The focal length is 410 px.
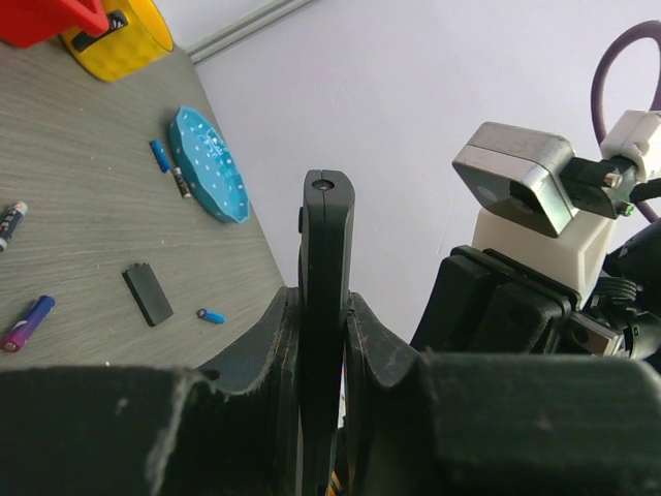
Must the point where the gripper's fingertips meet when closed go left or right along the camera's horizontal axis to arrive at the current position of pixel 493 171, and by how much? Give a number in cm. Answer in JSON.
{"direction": "right", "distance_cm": 6.5}

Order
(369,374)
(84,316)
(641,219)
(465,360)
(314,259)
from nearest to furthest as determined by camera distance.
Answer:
(465,360) → (369,374) → (314,259) → (84,316) → (641,219)

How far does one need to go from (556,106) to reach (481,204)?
2.385ft

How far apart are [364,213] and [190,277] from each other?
0.430m

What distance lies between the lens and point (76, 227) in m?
0.327

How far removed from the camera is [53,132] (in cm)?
34.5

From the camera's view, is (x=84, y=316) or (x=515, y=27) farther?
(x=515, y=27)

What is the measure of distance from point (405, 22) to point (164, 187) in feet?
1.979

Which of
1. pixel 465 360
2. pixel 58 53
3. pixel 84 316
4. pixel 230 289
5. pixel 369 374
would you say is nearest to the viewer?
pixel 465 360

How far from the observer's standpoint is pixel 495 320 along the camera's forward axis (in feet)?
0.540

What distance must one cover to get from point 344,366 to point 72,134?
1.251 feet

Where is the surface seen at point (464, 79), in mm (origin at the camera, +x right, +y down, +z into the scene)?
(261, -337, 793)

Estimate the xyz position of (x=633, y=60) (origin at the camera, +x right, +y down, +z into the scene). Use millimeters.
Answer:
(566, -355, 751)

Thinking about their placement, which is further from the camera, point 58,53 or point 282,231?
point 282,231

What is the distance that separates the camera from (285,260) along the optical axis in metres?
0.836

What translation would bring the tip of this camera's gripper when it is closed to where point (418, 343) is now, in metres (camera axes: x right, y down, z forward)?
(0.045, 0.027, 0.046)

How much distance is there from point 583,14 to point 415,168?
1.392 ft

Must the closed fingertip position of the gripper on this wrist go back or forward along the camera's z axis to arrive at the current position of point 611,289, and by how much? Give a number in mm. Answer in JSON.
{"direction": "forward", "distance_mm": 55}

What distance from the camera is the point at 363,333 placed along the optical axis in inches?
3.86

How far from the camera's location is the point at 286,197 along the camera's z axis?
2.744 feet

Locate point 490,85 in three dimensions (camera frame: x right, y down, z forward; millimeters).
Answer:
(310, -322, 786)

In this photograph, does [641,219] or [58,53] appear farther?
[641,219]

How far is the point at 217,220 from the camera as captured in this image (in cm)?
61.2

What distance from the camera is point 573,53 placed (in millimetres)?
765

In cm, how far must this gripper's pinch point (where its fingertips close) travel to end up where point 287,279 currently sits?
69.0

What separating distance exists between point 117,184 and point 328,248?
0.380 meters

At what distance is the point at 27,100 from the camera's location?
1.087 ft
